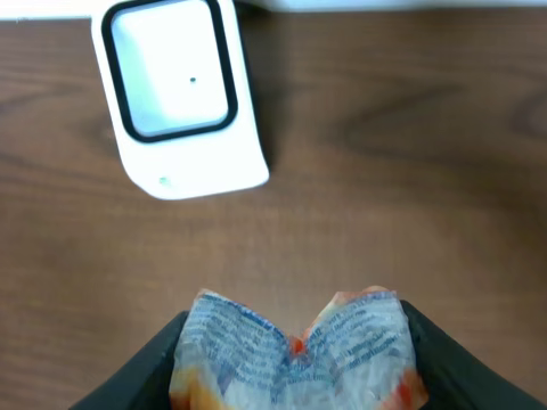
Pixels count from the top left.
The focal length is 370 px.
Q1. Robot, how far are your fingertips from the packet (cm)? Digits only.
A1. 2.4

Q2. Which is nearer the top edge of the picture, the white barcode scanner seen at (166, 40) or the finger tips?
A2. the white barcode scanner seen at (166, 40)

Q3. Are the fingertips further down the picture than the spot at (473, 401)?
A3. no

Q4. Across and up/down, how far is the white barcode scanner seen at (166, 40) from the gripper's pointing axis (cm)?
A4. 7.1 left; 6.9 up

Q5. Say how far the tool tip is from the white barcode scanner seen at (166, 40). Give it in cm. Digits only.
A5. 19.0

